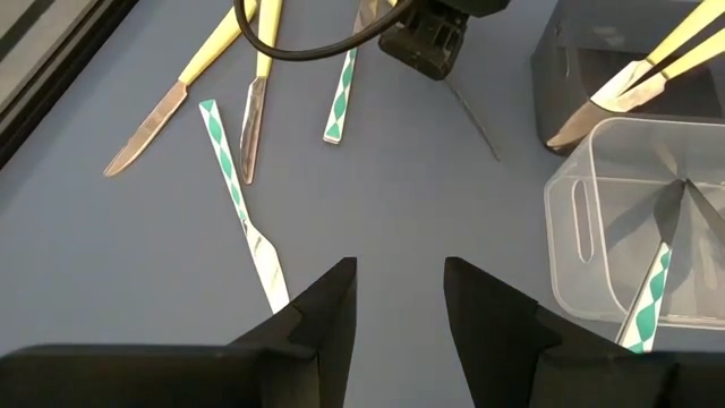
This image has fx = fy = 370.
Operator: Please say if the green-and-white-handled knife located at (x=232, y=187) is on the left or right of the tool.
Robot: left
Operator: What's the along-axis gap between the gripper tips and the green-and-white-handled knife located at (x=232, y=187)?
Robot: ~0.199 metres
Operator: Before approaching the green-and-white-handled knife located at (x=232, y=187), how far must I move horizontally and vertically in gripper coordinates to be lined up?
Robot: left by 0.123 metres; down by 0.034 metres
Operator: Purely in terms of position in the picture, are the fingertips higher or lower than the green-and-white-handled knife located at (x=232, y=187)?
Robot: lower
